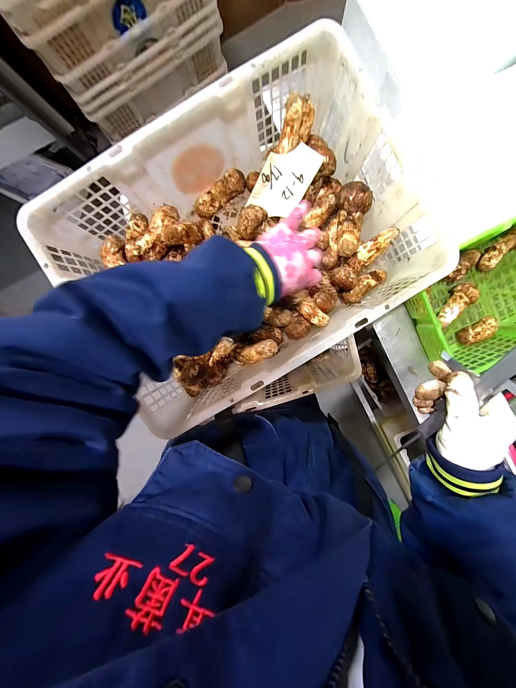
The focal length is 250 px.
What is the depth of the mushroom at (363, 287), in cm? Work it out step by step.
Opposite edges: (344, 303), (383, 270)
True size: about 9.3 cm
Apparent size = sqrt((383 - 344)^2 + (303 - 270)^2) = 51 px
Distance from the camera = focal length * true size / apparent size = 250 * 9.3 / 51 = 45.6 cm
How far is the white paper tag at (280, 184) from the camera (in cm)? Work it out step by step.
Opposite edges: (307, 145), (267, 216)
True size: about 12.9 cm
Apparent size = sqrt((307 - 267)^2 + (216 - 145)^2) = 81 px
Distance from the camera = focal length * true size / apparent size = 250 * 12.9 / 81 = 39.8 cm
